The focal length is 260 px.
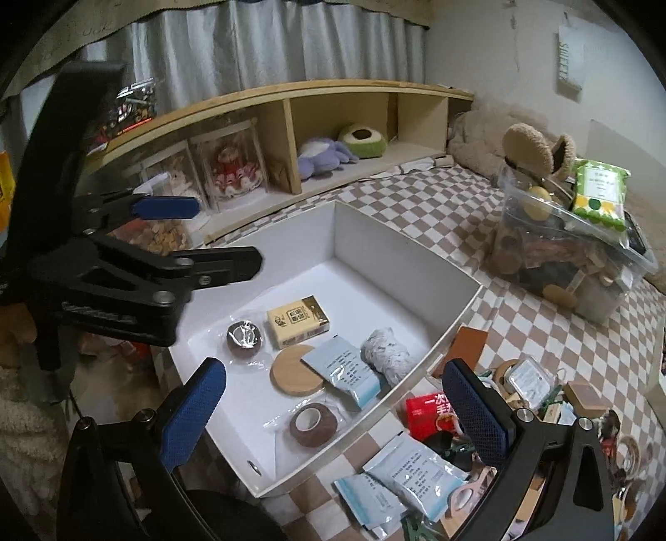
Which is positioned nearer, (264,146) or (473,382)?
(473,382)

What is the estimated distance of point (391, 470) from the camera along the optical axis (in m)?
0.204

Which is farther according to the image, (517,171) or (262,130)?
(262,130)

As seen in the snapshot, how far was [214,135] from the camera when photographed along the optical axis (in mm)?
456

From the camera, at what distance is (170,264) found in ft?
0.286

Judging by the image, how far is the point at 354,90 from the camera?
0.518 m

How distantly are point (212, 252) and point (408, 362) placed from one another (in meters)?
0.238

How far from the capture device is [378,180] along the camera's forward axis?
0.711 m

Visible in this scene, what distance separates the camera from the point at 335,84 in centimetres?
47.7

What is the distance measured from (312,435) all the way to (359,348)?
144 mm

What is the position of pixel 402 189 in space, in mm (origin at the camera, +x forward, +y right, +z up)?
(677, 191, 275)

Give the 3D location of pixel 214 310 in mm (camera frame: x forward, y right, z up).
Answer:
(352, -179, -35)

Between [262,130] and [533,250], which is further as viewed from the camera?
[262,130]

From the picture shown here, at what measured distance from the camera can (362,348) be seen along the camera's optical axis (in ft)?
1.088

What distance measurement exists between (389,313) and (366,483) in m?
0.245

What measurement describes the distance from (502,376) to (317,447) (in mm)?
262

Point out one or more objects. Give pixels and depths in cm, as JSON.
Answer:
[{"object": "red packet", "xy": [428, 416], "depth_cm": 25.2}]

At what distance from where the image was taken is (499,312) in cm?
38.4
